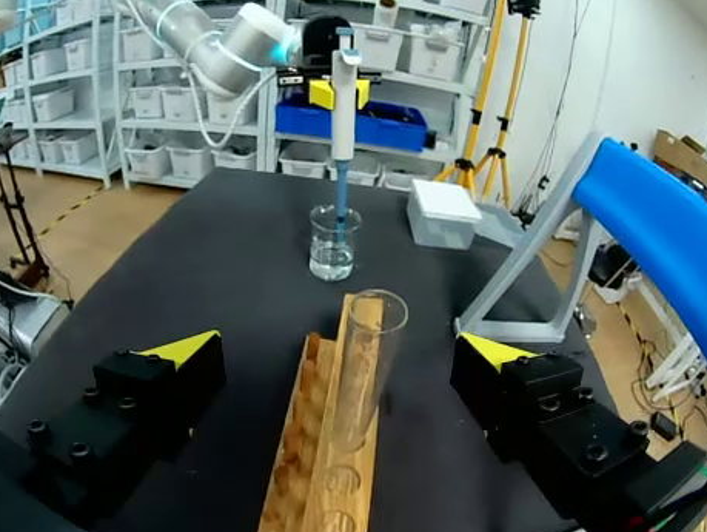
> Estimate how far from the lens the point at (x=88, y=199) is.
About 1.83m
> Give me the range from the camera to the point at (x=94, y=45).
About 1.29m
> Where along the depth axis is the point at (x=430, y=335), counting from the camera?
About 0.38m
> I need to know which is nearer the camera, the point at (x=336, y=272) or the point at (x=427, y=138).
The point at (x=336, y=272)
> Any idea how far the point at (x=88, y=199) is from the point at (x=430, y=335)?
About 2.61m
